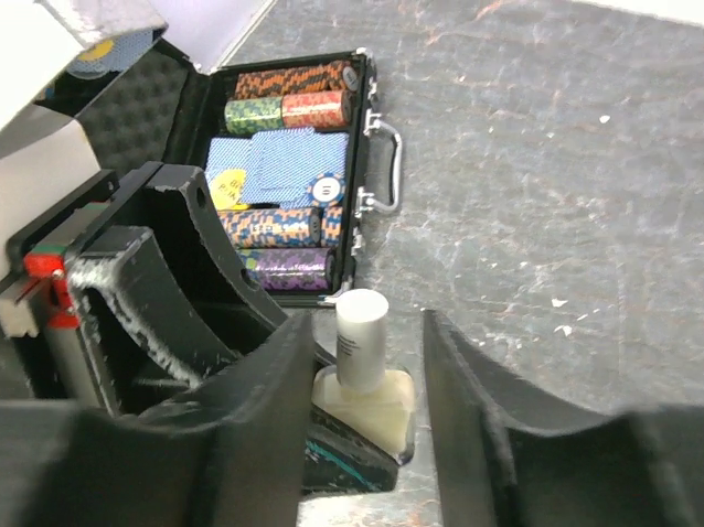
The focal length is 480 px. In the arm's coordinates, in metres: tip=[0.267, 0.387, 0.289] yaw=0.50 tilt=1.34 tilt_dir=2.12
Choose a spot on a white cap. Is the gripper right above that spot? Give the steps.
White cap: pixel (361, 308)
Spot straight below the gripper: (368, 319)
Gap right in the image ≈ 0.000 m
Gap up in the image ≈ 0.000 m
Image right, in the arm's axes = (cos(yaw), sin(yaw)) = (cos(0.50), sin(0.50)) = (0.878, 0.479)
Image up, in the arm's axes = (-sin(yaw), cos(yaw)) = (-0.479, 0.878)
Move = gap right × image right + gap up × image up = 0.000 × (0.878, 0.479) + 0.000 × (-0.479, 0.878) = (0.000, 0.000) m
Target = tip + move = (0.267, 0.387) + (0.000, 0.000) = (0.267, 0.387) m
Distance to move = √(0.000² + 0.000²) = 0.000 m
Lined up (within 0.02 m)? 0.000 < 0.02, so yes
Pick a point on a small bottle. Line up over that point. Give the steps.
Small bottle: pixel (364, 394)
Spot straight below the gripper: (368, 319)
Gap right in the image ≈ -0.004 m
Gap up in the image ≈ -0.020 m
Image right, in the arm's axes = (cos(yaw), sin(yaw)) = (cos(0.50), sin(0.50)) = (0.878, 0.479)
Image up, in the arm's axes = (-sin(yaw), cos(yaw)) = (-0.479, 0.878)
Move = gap right × image right + gap up × image up = -0.004 × (0.878, 0.479) + (-0.020) × (-0.479, 0.878) = (0.006, -0.019) m
Target = tip + move = (0.267, 0.387) + (0.006, -0.019) = (0.273, 0.368) m
Distance to move = √(0.006² + (-0.019)²) = 0.01992 m
Lined up before the move (within 0.02 m)? 0.01992 < 0.02, so yes
